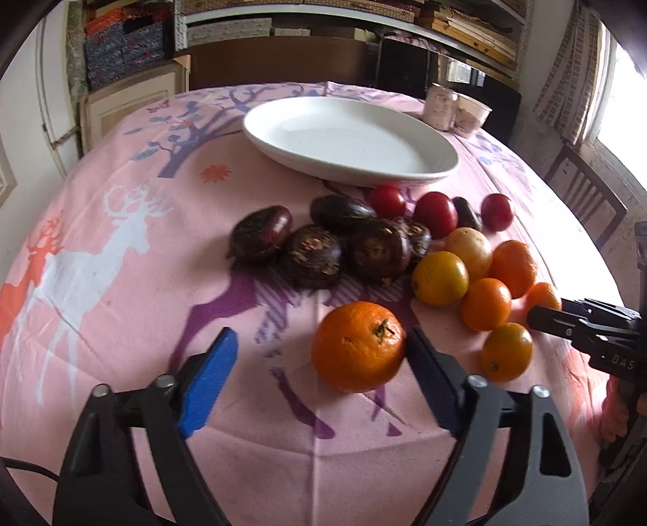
(1) From this vantage point, how far off is the spot at x=342, y=448 in inches?
Solution: roughly 3.9 inches
(2) From this vantage point, how far off is the spot at x=436, y=418 in inches?
Solution: roughly 2.7 inches
(3) From this vantage point, how far off is the spot at x=191, y=361 in inches?
Solution: roughly 3.2 inches
(4) From this vantage point, how far off is the spot at x=320, y=109 in inches?
Solution: roughly 12.9 inches
(5) From this vantage point, how far off is the spot at x=179, y=326 in inches?
Solution: roughly 5.1 inches
